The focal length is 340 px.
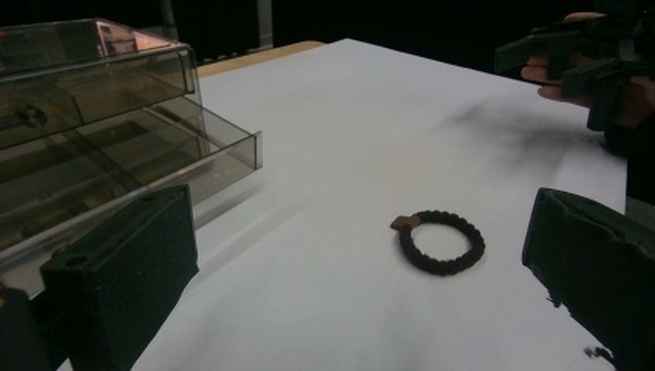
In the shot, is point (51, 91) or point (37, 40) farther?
point (37, 40)

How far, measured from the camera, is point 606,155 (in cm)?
36.5

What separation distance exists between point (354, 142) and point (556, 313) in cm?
22.4

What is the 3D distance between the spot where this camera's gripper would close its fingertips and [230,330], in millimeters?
115

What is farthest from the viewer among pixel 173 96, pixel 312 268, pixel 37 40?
pixel 37 40

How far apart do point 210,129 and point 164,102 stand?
0.138ft

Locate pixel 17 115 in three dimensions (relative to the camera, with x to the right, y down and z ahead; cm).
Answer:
(-16.3, -3.7, 17.5)

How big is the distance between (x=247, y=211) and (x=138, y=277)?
0.193m

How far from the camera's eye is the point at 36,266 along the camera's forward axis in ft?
0.476

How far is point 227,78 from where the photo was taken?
18.87 inches

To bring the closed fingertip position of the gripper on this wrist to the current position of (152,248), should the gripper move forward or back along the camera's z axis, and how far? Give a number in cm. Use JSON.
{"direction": "back", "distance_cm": 4.3}

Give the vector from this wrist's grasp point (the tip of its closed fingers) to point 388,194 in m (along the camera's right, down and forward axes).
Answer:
(0.042, -0.001, 0.173)

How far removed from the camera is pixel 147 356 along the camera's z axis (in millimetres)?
166

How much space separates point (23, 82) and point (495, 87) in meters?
0.553

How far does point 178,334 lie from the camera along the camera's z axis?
0.578 ft

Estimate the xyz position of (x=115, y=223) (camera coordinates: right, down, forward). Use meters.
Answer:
(-0.043, 0.008, 0.068)

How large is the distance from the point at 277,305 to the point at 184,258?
0.124 m

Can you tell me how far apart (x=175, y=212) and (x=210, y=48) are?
2.278m

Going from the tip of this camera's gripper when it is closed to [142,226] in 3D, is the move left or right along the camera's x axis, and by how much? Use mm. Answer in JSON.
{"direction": "left", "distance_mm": 47}

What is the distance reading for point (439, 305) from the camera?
20.1 cm

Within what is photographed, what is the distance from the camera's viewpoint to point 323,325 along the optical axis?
0.186 metres

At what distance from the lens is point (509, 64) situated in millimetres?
361

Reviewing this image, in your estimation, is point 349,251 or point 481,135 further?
point 481,135

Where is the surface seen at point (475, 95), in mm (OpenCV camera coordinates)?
(215, -132, 486)

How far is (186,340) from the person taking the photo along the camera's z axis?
6.85 inches

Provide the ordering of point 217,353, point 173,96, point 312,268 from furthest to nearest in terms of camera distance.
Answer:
point 173,96 → point 312,268 → point 217,353
